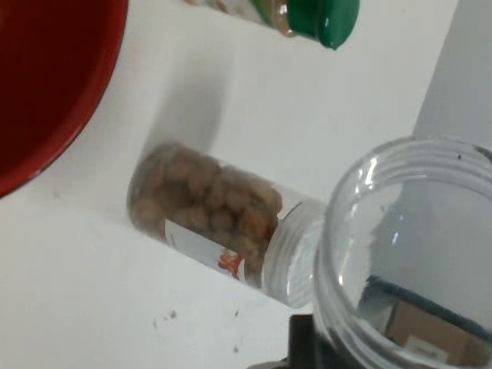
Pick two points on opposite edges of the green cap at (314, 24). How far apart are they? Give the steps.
True size ≈ 3.3 cm
Endpoints: (289, 24), (354, 24)
Apparent size = 354 - 289 = 65 px
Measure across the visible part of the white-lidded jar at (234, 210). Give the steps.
True size ≈ 6.0 cm
Endpoints: (208, 265), (253, 174)
Apparent size = √((253 - 208)² + (265 - 174)²) = 102 px
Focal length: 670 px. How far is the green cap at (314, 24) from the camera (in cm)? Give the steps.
Depth = focal length · true size / apparent size = 670 · 3.3 / 65 = 34.0 cm
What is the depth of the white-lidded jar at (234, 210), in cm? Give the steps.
Depth = focal length · true size / apparent size = 670 · 6.0 / 102 = 39.4 cm
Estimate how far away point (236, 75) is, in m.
0.45
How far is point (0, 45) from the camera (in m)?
0.27
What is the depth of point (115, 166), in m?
0.39
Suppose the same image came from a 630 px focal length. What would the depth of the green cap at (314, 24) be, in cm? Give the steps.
Depth = focal length · true size / apparent size = 630 · 3.3 / 65 = 32.0 cm
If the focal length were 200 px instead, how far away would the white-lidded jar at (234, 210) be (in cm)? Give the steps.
Depth = focal length · true size / apparent size = 200 · 6.0 / 102 = 11.8 cm
